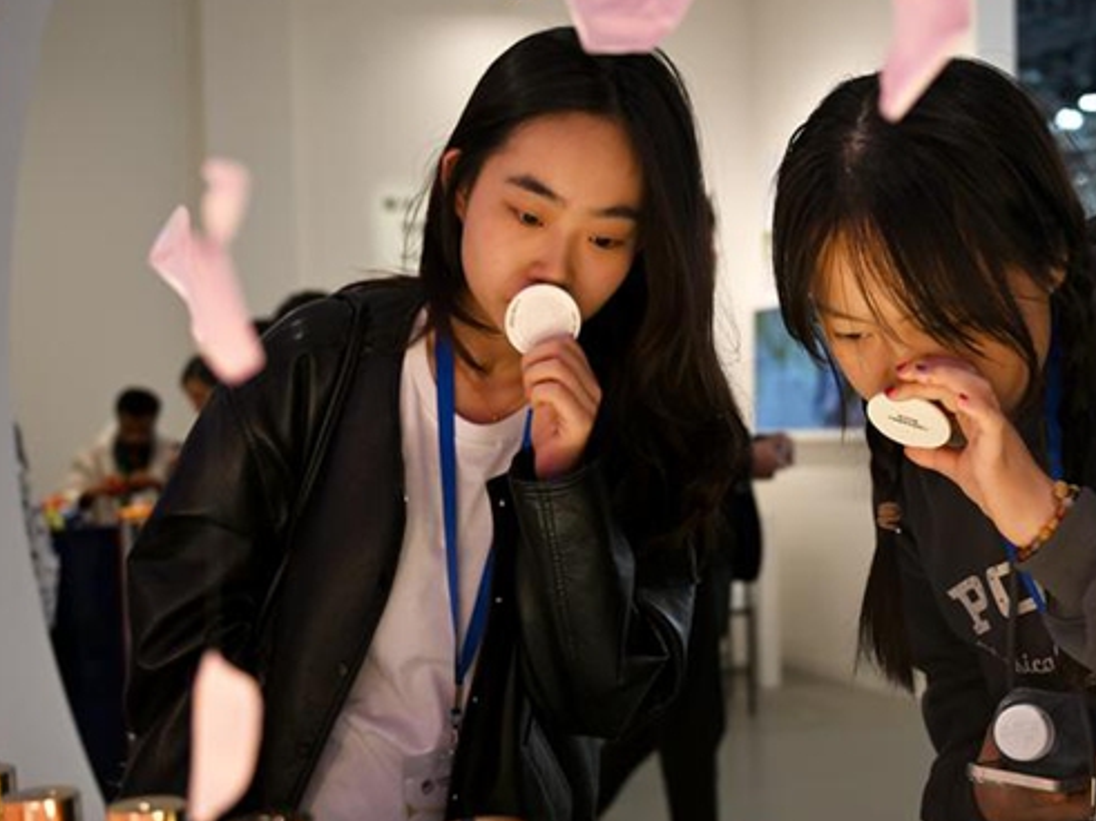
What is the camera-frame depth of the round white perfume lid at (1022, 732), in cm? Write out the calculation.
Opposite edges: (991, 732), (1054, 732)
Physical size parallel to the image plane: about 3.0 cm
Apparent size = 1054 - 991 = 63 px
Focal length: about 1500 px
Depth = focal length * physical size / apparent size = 1500 * 3.0 / 63 = 71.4 cm
